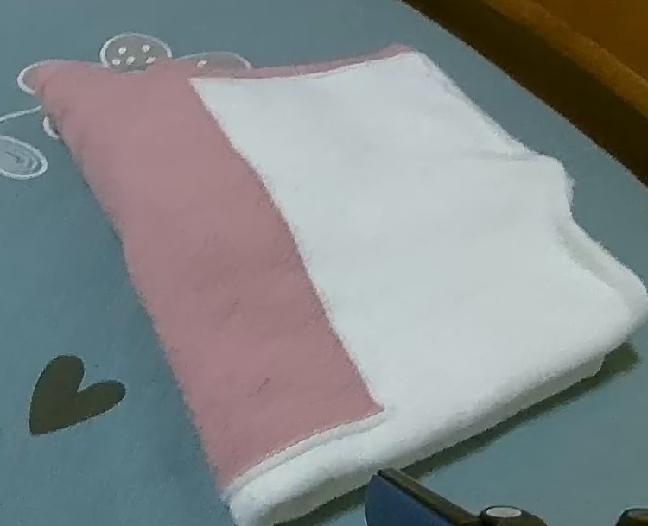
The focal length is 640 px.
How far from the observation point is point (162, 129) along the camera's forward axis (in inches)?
12.28

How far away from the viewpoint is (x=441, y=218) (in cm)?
30.8

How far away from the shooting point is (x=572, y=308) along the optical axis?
28.7cm

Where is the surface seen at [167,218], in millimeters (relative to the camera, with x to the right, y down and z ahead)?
(-68, -20, 275)

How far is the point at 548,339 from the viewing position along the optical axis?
27.4 centimetres

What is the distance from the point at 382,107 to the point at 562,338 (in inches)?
6.46

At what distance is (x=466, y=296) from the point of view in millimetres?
281

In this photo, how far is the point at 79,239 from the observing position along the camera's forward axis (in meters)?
0.31

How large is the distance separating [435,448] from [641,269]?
23.9 centimetres

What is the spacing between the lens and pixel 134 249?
0.27 m

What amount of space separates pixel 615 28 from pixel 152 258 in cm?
41.7

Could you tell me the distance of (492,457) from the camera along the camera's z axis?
27.3 centimetres

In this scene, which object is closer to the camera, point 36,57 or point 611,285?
point 611,285

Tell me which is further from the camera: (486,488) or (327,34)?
(327,34)

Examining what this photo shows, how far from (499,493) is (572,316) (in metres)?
0.09

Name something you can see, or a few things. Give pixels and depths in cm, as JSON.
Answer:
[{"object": "folded garment", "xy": [321, 265], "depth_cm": 27.7}]

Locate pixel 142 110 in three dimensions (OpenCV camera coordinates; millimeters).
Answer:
(-92, -80, 320)

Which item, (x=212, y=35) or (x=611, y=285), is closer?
(x=611, y=285)
